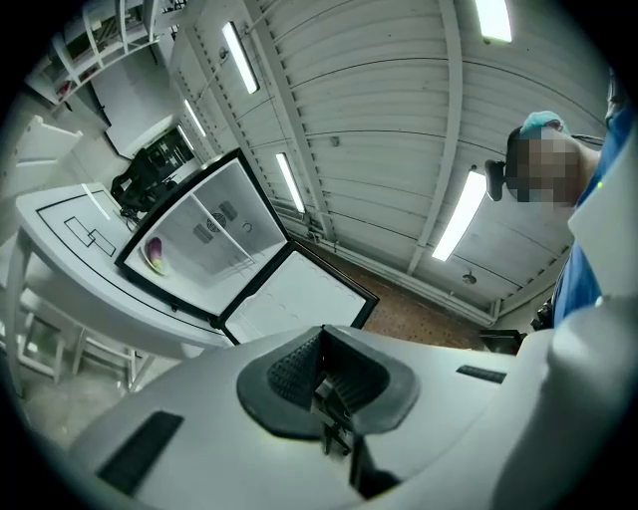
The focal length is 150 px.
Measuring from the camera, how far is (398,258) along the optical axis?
2.751m

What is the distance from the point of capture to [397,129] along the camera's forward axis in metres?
1.202

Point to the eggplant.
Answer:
(155, 249)

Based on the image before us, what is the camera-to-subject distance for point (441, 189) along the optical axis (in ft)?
3.982

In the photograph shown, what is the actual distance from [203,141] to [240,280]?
208.40 inches

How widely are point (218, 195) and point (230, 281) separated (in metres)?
0.354

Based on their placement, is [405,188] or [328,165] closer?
[405,188]

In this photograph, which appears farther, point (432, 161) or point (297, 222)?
point (297, 222)

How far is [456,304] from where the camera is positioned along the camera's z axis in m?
2.021

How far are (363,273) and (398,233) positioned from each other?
116.5 cm

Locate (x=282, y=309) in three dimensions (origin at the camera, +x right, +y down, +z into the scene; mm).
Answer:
(-129, 195, 499)

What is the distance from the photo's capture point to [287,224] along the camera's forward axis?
4.186 meters

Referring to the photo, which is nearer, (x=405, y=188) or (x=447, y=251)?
(x=447, y=251)

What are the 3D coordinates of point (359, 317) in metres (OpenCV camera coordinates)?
(0.136, 0.218, 0.483)

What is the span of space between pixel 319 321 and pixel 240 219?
21.48 inches

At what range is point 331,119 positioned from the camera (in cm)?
151.9

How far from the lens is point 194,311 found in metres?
0.415

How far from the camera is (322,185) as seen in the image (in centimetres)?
261.7
